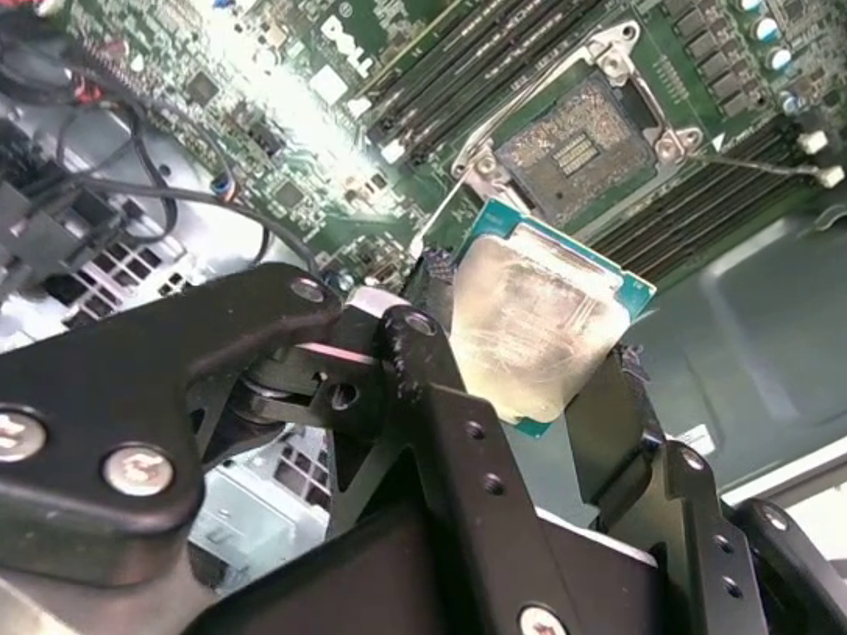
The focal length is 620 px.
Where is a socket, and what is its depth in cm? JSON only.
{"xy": [587, 147], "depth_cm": 28.7}
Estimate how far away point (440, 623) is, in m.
0.066
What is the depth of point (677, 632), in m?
0.078
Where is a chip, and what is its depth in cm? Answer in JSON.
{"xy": [540, 317], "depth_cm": 14.3}
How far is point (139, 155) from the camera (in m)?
0.290
